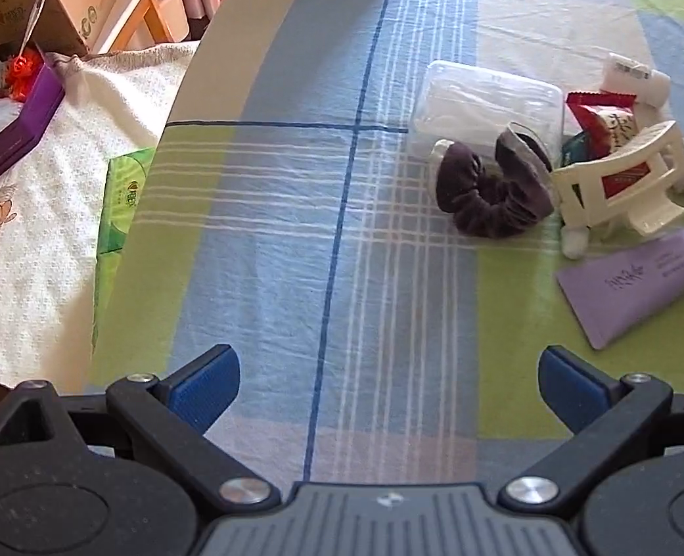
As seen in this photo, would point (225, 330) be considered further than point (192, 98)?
No

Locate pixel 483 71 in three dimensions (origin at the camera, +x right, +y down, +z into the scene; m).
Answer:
(0.079, -0.116, 0.251)

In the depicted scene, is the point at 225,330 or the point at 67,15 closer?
the point at 225,330

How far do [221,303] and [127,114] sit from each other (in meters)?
0.578

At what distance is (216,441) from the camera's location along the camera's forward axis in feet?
0.682

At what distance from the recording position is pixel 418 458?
198 millimetres

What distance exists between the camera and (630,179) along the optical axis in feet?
0.707

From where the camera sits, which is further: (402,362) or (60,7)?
(60,7)

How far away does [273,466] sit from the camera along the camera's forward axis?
20.2cm

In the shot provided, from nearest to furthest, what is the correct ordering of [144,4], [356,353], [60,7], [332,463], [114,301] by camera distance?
[332,463], [356,353], [114,301], [60,7], [144,4]

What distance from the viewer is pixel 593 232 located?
0.769ft

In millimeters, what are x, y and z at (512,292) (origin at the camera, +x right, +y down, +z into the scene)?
(82, 8, 229)

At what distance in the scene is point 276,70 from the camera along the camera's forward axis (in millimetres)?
306

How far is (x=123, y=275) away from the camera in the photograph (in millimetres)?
251

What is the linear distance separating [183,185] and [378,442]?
0.587ft

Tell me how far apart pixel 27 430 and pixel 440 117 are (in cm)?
23.7

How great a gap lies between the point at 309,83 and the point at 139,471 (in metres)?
0.279

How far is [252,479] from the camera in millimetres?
68

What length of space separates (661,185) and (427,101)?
136 millimetres

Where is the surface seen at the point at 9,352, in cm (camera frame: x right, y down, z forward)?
(-43.8, 10.7, 53.1)

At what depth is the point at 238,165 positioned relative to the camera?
0.276 metres

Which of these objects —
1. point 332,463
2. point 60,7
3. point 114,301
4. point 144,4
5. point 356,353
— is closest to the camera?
point 332,463

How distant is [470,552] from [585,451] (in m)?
0.030
